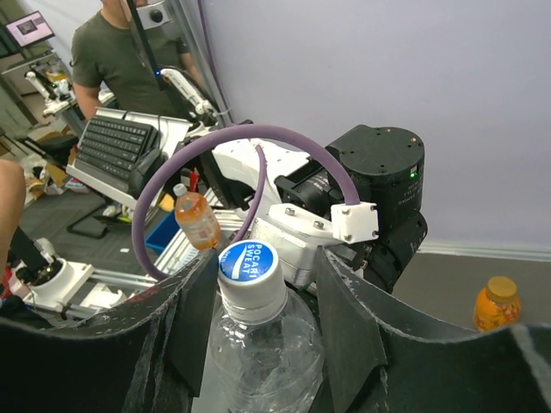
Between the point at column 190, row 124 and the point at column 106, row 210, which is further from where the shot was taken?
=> point at column 106, row 210
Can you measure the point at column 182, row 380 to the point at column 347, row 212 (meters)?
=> 0.106
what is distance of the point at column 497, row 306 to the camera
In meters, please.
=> 0.533
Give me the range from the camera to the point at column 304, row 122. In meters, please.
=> 0.732
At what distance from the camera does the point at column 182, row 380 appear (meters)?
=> 0.087
